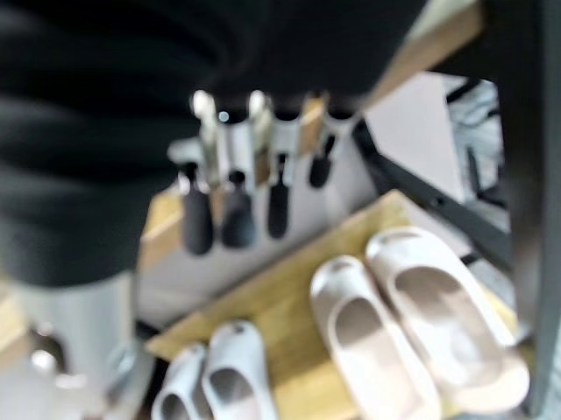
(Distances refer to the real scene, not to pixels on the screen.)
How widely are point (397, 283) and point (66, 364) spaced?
35.8cm

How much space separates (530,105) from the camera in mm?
114

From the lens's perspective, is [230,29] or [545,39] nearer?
[230,29]

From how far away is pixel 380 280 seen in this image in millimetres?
365

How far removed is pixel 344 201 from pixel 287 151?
35.6cm

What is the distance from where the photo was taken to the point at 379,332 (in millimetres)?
341

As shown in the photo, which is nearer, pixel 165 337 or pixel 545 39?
pixel 545 39

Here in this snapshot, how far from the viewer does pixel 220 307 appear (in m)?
0.52

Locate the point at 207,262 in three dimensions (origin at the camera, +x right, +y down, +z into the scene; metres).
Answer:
(-0.113, 0.075, 0.509)

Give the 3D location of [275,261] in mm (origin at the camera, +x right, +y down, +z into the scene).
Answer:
(14, 73, 521)

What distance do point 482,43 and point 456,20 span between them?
0.049 feet

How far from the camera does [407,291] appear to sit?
0.35 m

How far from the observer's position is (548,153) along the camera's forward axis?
0.12 m

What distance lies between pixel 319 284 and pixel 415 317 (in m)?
0.14

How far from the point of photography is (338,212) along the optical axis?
492mm

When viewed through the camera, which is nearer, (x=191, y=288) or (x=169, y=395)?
(x=169, y=395)

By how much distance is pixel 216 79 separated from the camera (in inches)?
2.60
